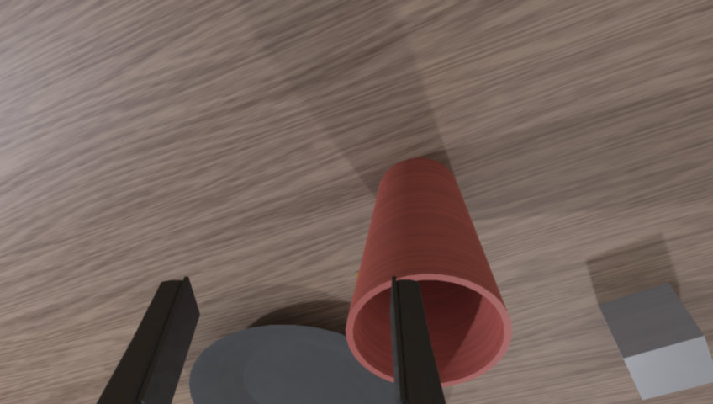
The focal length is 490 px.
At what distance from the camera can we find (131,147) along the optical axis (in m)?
0.300

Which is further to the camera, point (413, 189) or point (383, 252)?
point (413, 189)

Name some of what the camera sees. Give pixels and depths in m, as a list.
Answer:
- cup (428, 248): 0.205 m
- plate (285, 369): 0.401 m
- cube (658, 341): 0.302 m

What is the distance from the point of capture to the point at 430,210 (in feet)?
0.767

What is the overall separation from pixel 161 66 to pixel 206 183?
0.248ft

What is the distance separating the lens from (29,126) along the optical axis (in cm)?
29.7

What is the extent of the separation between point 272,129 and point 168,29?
0.075m

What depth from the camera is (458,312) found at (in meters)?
0.248

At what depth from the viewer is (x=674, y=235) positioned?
1.011 feet

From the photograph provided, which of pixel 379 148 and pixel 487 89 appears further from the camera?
pixel 379 148

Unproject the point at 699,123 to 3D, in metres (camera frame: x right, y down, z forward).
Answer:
(0.186, -0.043, 0.267)

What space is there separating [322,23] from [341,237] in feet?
0.452

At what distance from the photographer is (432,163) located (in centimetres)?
28.5

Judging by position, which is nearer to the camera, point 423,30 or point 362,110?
point 423,30

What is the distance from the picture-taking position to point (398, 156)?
0.955 ft

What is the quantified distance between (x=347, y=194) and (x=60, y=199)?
192mm

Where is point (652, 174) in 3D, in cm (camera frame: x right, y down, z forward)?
(17.2, -1.6, 28.6)

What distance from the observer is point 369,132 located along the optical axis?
0.284 m
